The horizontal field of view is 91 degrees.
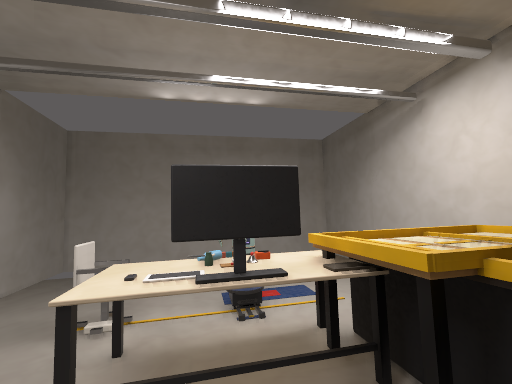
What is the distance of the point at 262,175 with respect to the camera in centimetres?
167.5

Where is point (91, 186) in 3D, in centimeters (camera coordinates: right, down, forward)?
(-380.2, -12.7, 583.4)

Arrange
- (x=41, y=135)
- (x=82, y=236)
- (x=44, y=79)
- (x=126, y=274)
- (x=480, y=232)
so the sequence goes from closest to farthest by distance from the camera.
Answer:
1. (x=126, y=274)
2. (x=480, y=232)
3. (x=44, y=79)
4. (x=41, y=135)
5. (x=82, y=236)

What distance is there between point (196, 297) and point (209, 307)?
1.567 ft

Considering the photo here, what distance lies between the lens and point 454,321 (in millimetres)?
1429

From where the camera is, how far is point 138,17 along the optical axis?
2566 mm

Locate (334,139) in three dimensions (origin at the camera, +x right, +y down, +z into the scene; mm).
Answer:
(2040, -1365, 6561)

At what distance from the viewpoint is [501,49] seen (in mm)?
2935

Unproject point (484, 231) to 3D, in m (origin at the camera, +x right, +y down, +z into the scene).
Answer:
(2.361, 0.408, 2.608)

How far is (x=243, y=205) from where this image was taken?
5.344 feet

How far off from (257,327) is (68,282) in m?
4.046

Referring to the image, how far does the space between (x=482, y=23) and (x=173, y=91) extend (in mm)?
4085

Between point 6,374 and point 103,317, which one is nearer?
point 6,374

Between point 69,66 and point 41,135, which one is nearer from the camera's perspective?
point 69,66

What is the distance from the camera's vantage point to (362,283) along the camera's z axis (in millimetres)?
2235

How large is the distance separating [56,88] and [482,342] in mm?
5519

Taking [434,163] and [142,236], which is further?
[142,236]

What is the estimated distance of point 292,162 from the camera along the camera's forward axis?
6.976m

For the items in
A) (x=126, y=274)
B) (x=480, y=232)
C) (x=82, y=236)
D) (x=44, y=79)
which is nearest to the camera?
(x=126, y=274)

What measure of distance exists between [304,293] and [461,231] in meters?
2.012

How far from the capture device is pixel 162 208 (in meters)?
6.130

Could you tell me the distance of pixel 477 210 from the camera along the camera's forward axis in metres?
3.210

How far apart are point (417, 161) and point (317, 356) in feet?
12.039
